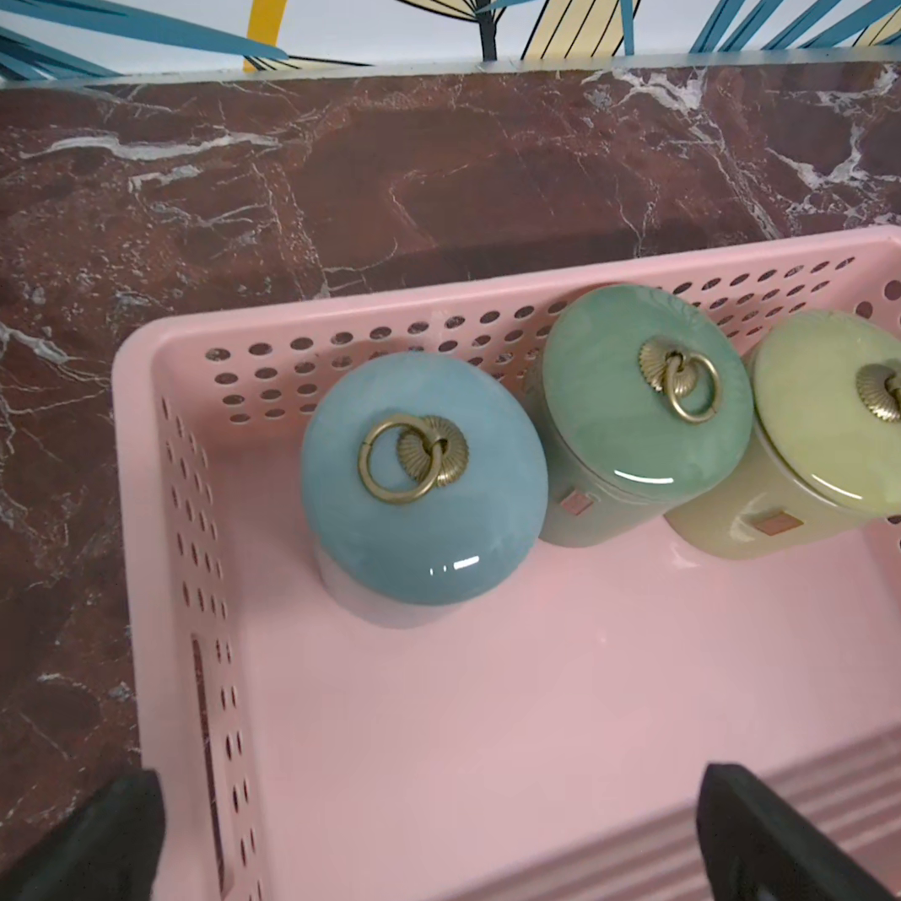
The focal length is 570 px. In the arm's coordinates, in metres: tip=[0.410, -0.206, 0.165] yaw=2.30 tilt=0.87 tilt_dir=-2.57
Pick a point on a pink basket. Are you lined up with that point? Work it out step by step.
Pink basket: pixel (433, 792)
Spot straight below the gripper: (363, 746)
Error right in the image: about 0.029 m
Error up in the image: about -0.016 m
Image right, in the arm's axes = (cos(yaw), sin(yaw)) = (cos(2.30), sin(2.30)) = (-0.666, 0.746)
Image up, in the arm's axes = (-sin(yaw), cos(yaw)) = (-0.746, -0.666)
Move = error right * image right + error up * image up = 0.029 * (-0.666, 0.746) + (-0.016) * (-0.746, -0.666) = (-0.007, 0.032) m
Goal = tip + move = (0.410, -0.206) + (-0.007, 0.032) = (0.403, -0.174) m
Length of the move = sqrt((-0.007)^2 + 0.032^2) = 0.033 m
Lined up (within 0.02 m)? 0.033 >= 0.02, so no
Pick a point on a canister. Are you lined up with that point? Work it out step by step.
Canister: pixel (855, 437)
Spot straight below the gripper: (363, 746)
Error right in the image: about 0.162 m
Error up in the image: about 0.096 m
Image right, in the arm's axes = (cos(yaw), sin(yaw)) = (cos(2.30), sin(2.30)) = (-0.666, 0.746)
Image up, in the arm's axes = (-sin(yaw), cos(yaw)) = (-0.746, -0.666)
Move = error right * image right + error up * image up = 0.162 * (-0.666, 0.746) + 0.096 * (-0.746, -0.666) = (-0.180, 0.057) m
Goal = tip + move = (0.410, -0.206) + (-0.180, 0.057) = (0.230, -0.149) m
Length of the move = sqrt((-0.180)^2 + 0.057^2) = 0.189 m
Lined up (within 0.02 m)? 0.189 >= 0.02, so no
